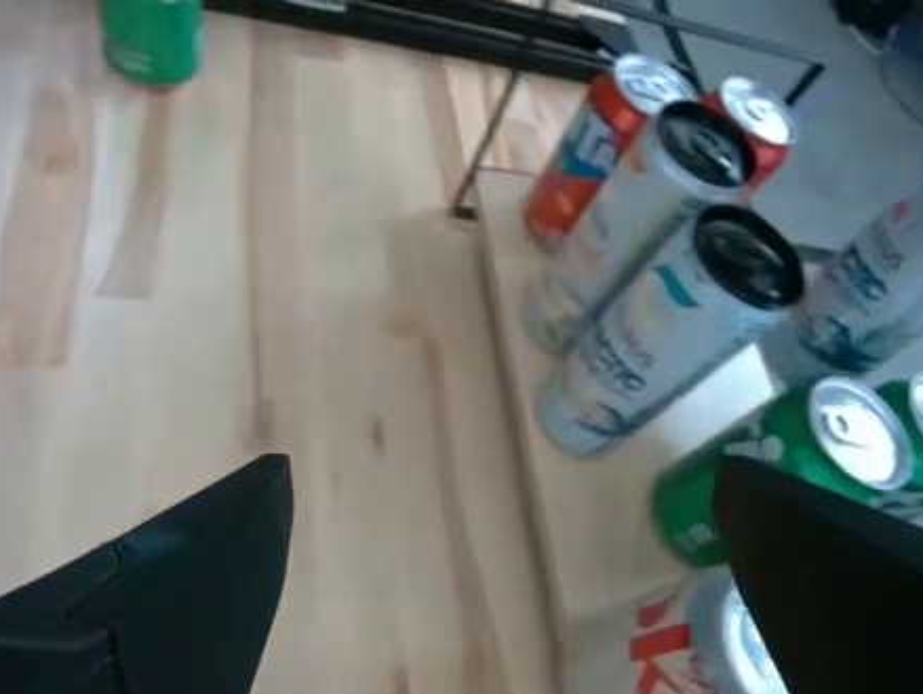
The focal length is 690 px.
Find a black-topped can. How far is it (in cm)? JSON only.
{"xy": [717, 287], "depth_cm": 26.8}
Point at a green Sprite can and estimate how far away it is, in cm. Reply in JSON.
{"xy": [154, 39], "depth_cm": 45.1}
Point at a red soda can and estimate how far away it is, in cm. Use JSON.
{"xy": [641, 85], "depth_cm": 38.4}
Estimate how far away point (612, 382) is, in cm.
33.2
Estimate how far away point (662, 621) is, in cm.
26.3
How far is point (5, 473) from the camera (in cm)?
33.7
